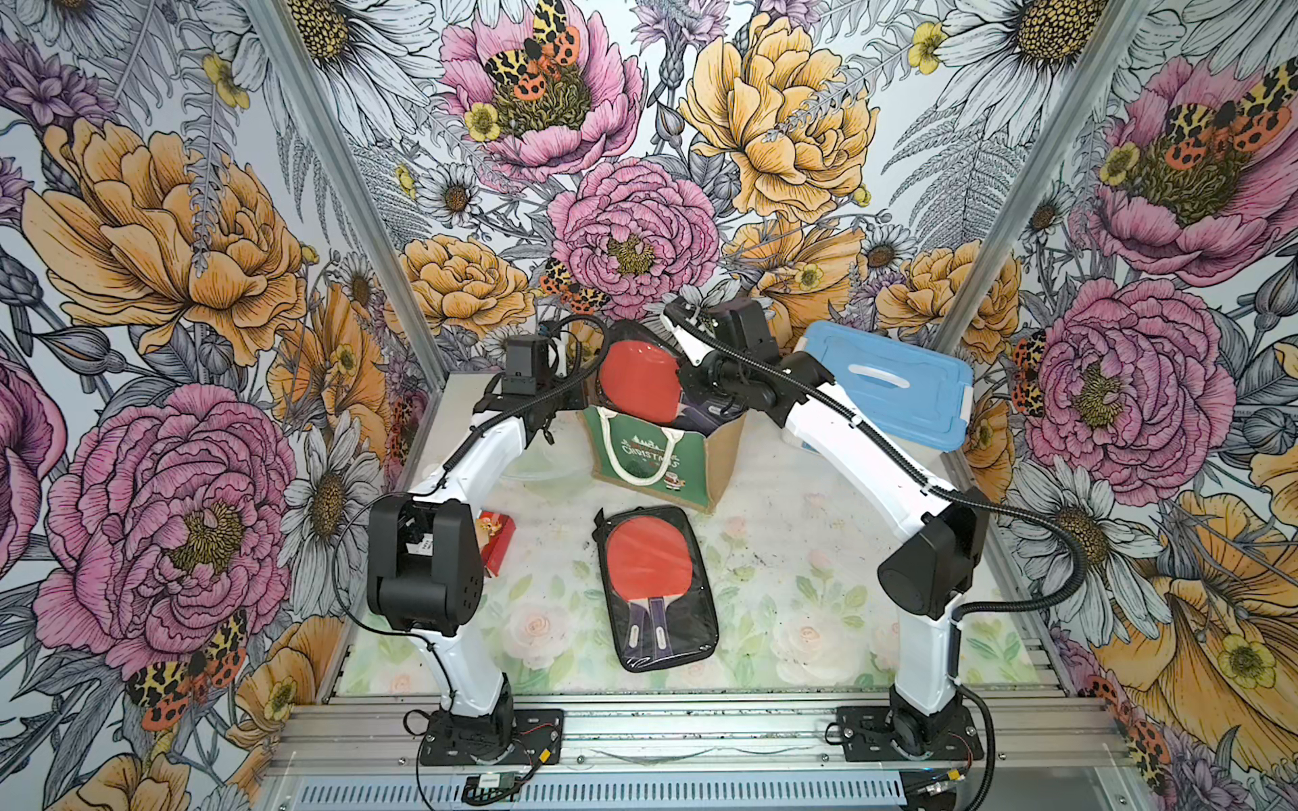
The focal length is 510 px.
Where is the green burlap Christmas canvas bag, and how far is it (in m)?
(675, 464), 0.940 m
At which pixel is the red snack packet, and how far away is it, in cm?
(495, 531), 92.8 cm
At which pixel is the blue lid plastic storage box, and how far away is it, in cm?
(925, 398), 95.0 cm
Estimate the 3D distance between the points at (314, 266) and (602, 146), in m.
0.516
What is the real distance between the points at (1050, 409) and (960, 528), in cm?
52.5
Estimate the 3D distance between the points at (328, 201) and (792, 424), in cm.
85.8
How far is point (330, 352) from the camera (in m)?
0.877
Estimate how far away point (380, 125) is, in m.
0.854
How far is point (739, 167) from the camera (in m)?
0.916
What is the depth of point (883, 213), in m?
0.981
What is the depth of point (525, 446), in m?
0.679
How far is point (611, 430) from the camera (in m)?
0.886
